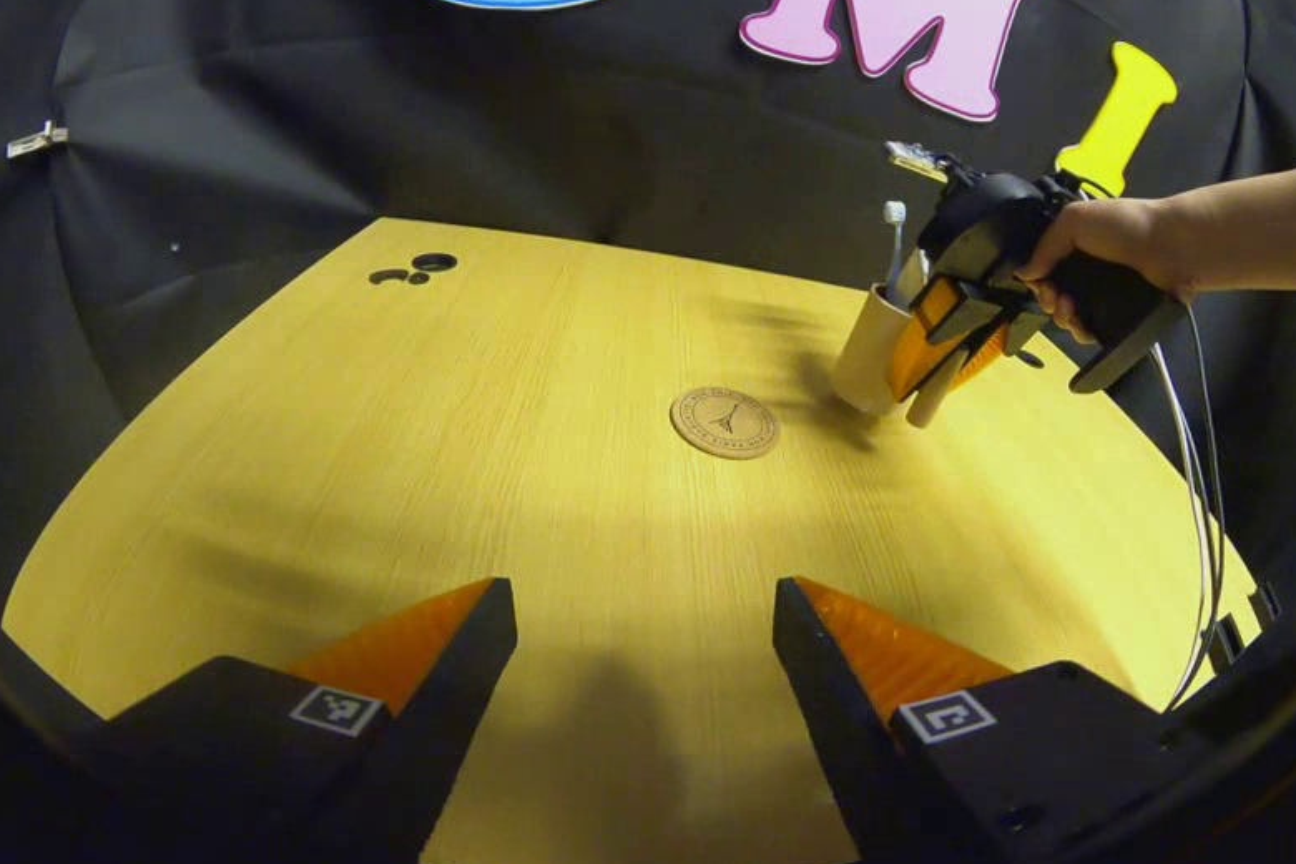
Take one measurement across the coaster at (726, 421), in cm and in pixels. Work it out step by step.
Real size ≈ 8.8 cm
Opposite edges: (674, 402), (775, 445)
Apparent size = sqrt((775 - 674)^2 + (445 - 402)^2) = 110 px
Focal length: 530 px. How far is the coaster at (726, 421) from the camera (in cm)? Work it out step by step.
Distance from the camera = focal length * real size / apparent size = 530 * 8.8 / 110 = 42.4 cm
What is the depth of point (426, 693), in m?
0.08
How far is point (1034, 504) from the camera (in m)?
0.37
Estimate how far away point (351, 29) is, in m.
0.41
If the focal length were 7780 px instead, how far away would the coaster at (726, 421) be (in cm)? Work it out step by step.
Distance from the camera = focal length * real size / apparent size = 7780 * 8.8 / 110 = 622.4 cm
